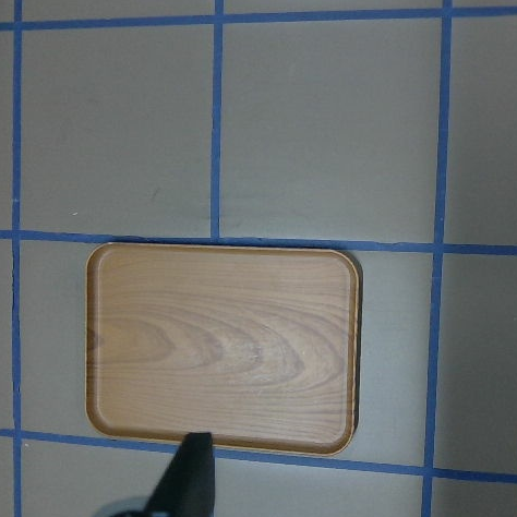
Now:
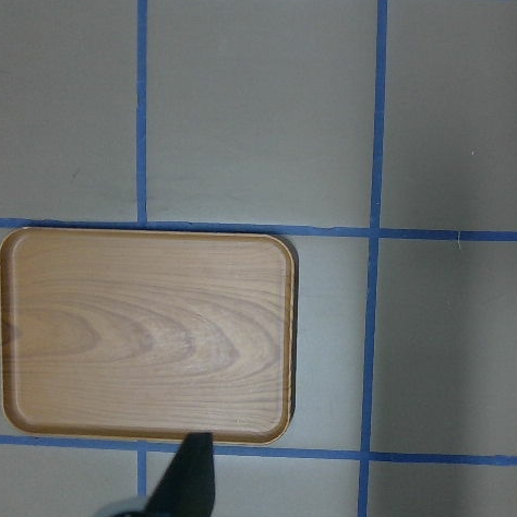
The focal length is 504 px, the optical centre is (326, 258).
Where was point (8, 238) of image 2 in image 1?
[94, 252]
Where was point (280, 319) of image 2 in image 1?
[345, 332]
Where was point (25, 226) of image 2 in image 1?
[110, 241]
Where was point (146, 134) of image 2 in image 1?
[220, 155]
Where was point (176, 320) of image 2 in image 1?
[245, 331]
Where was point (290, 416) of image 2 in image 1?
[354, 428]
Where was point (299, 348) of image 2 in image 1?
[363, 361]
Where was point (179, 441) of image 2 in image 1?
[246, 449]
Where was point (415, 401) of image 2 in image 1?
[479, 418]
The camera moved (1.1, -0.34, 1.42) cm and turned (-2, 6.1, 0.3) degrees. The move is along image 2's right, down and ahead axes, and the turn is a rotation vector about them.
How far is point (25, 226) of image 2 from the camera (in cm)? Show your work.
In image 1: (110, 241)
Lens distortion: small
Without the rotation = (110, 241) rotated by (2, -6.1, -0.3) degrees = (43, 223)
Disparity in x = 43 - 25 = 18 px
Pixels from centre = 43 - 326 = -283 px
Depth = (focal length · move right - pixels from centre · move ahead) / disparity = (504 · 1.1 - (-283) · 1.42) / 18 = (554.4 - (-401.86)) / 18 = 956.26 / 18 = 53.1 cm
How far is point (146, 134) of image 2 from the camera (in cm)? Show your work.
In image 1: (220, 155)
Lens distortion: small
Without the rotation = (220, 155) rotated by (2, -6.1, -0.3) degrees = (161, 134)
Disparity in x = 161 - 146 = 15 px
Pixels from centre = 161 - 326 = -165 px
Depth = (focal length · move right - pixels from centre · move ahead) / disparity = (504 · 1.1 - (-165) · 1.42) / 15 = (554.4 - (-234.3)) / 15 = 788.7 / 15 = 52.6 cm
